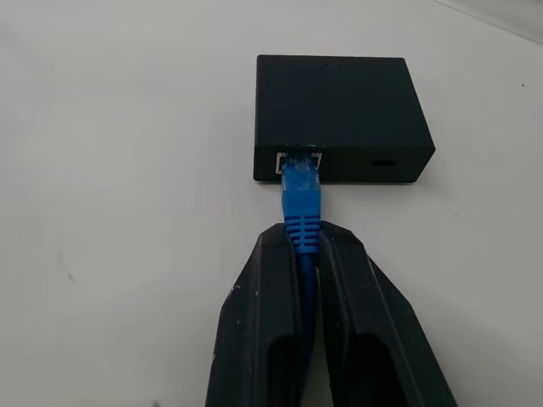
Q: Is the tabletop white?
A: Yes, the surface is white.
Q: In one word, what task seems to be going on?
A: Plugging
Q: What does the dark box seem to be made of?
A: It seems to be made of plastic.
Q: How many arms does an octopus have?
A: Eight arms
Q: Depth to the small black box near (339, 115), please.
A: about 4.0 inches
